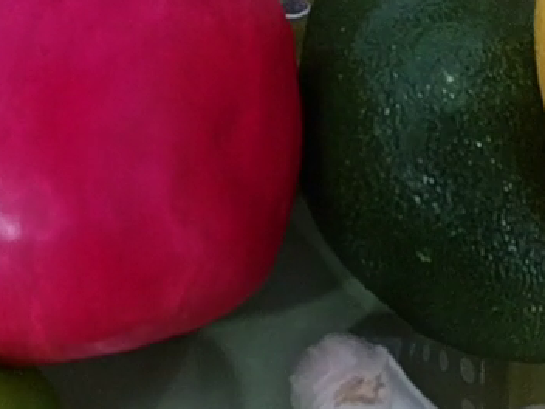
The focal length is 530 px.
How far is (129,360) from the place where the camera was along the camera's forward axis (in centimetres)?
11.3

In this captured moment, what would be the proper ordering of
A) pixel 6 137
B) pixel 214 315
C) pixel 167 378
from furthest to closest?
pixel 167 378, pixel 214 315, pixel 6 137

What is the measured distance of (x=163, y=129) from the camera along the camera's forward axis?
2.33 inches

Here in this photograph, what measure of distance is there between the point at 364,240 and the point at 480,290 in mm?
21

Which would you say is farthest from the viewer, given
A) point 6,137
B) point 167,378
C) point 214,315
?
point 167,378

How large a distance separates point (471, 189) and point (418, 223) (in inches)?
0.40

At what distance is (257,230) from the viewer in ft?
0.23

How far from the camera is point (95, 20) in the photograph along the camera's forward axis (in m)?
0.06

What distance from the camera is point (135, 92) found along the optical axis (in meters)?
0.06

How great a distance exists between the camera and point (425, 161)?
8.0cm

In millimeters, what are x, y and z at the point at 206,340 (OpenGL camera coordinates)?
(-15, -31, -118)

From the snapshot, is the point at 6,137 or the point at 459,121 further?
the point at 459,121

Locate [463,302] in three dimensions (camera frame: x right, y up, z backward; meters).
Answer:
(0.032, -0.016, -0.085)

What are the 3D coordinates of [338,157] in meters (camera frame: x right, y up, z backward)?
(0.011, 0.008, -0.088)

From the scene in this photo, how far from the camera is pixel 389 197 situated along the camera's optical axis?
0.08 m

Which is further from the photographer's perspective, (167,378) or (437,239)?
(167,378)

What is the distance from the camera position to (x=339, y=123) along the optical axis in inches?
3.41

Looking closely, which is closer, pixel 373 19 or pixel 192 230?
pixel 192 230

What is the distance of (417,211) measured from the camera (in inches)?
3.21
